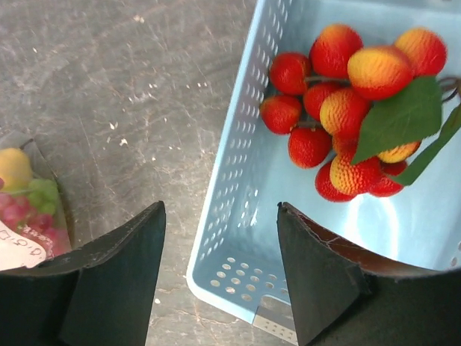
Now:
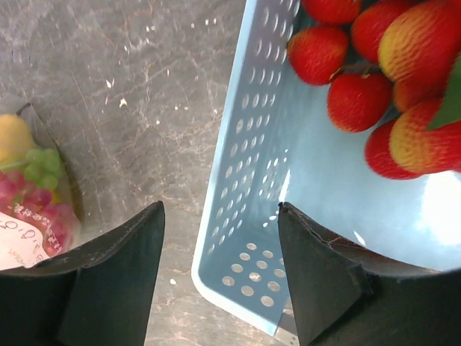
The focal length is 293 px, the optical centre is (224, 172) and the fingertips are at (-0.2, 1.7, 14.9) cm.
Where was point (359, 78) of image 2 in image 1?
[309, 131]
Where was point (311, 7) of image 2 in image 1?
[277, 82]
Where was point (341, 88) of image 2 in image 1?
[297, 137]
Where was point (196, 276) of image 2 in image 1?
[191, 278]
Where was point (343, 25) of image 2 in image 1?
[297, 95]
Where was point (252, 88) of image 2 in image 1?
[237, 134]
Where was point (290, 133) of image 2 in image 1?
[261, 169]
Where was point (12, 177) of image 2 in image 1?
[20, 202]
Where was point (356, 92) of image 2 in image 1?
[307, 140]
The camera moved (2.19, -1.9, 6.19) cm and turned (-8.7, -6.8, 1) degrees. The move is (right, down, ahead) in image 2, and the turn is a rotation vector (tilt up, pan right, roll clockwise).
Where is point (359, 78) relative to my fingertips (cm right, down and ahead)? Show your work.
Match in image 1: (309, 131)
Lens distortion: small
Without the rotation = (309, 131) rotated by (8.7, 6.8, -1) degrees = (351, 79)
Parallax in x = 351 - 359 = -8 px, too small to triangulate
Depth by eye ≈ 17.3 cm
Right of the camera = (x - centre x) · depth / focal length = (359 - 224) · 17.3 / 293 = 8.0 cm
Down from the camera = (y - centre y) · depth / focal length = (78 - 172) · 17.3 / 293 = -5.6 cm
Offset = (right, down, depth) - fingertips = (8.0, -5.6, 17.3) - (-0.2, 1.7, 14.9) = (8.2, -7.3, 2.4) cm
Would the fingertips close on that exact spot? no
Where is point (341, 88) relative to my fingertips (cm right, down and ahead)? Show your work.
Match in image 1: (297, 137)
Lens distortion: small
Without the rotation = (297, 137) rotated by (8.7, 6.8, -1) degrees = (337, 87)
Parallax in x = 337 - 341 = -4 px, too small to triangulate
Depth by eye ≈ 17.5 cm
Right of the camera = (x - centre x) · depth / focal length = (341 - 224) · 17.5 / 293 = 7.0 cm
Down from the camera = (y - centre y) · depth / focal length = (88 - 172) · 17.5 / 293 = -5.0 cm
Offset = (right, down, depth) - fingertips = (7.0, -5.0, 17.5) - (-0.2, 1.7, 14.9) = (7.2, -6.7, 2.6) cm
Would the fingertips close on that exact spot? no
